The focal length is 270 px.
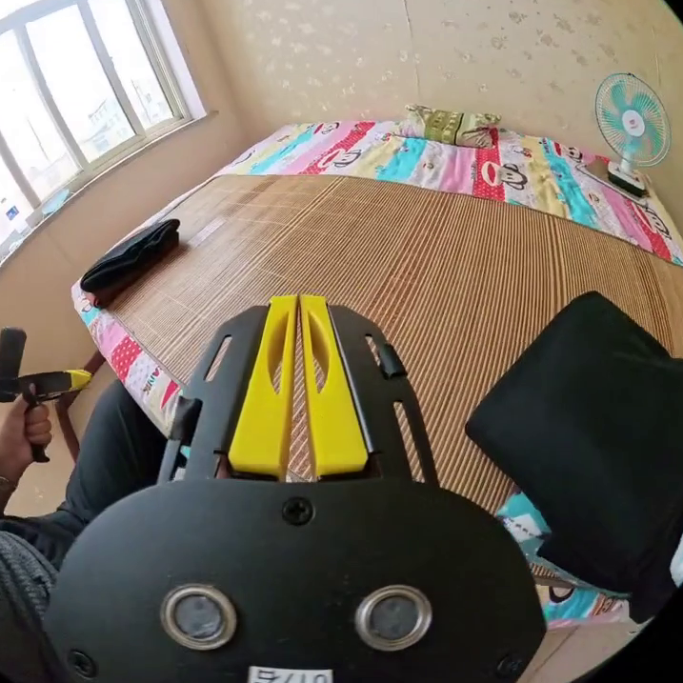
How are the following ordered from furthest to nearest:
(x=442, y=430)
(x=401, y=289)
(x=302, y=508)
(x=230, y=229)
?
(x=230, y=229) → (x=401, y=289) → (x=442, y=430) → (x=302, y=508)

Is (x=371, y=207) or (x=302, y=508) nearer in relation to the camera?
(x=302, y=508)

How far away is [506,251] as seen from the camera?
0.53 m

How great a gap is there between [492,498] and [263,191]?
1061 millimetres

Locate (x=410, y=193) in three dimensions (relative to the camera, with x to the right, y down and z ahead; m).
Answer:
(0.216, -0.424, 0.707)

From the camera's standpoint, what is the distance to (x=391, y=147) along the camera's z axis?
0.93 meters

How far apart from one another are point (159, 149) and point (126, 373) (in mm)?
1469

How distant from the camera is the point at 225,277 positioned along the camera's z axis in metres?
0.62

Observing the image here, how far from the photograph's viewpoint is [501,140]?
2.804 ft

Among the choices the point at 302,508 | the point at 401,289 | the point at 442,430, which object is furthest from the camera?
the point at 401,289

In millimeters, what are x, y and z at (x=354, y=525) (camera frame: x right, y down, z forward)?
(4, 37, 48)

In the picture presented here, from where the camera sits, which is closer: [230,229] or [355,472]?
[355,472]

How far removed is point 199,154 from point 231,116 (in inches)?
15.55

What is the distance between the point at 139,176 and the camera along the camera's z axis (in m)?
1.06

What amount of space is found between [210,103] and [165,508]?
2.10 meters

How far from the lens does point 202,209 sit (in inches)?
34.65

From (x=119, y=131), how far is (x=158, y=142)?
1.030 ft

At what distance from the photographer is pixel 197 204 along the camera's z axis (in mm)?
917

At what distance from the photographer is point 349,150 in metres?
0.96

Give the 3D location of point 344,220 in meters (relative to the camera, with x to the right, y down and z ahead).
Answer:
(0.014, -0.319, 0.668)

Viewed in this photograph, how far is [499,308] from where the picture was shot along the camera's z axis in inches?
18.07

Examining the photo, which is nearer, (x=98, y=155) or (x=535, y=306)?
(x=535, y=306)

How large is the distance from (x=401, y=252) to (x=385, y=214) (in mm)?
163
